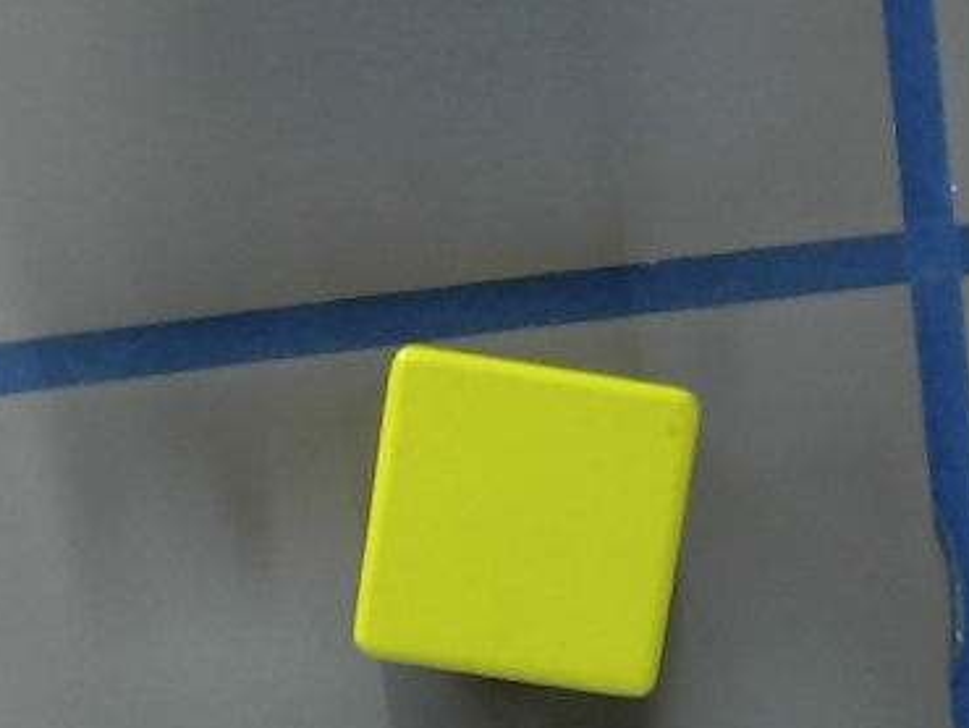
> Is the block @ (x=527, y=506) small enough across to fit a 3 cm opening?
no
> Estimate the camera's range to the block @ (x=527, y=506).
roughly 18.8 cm
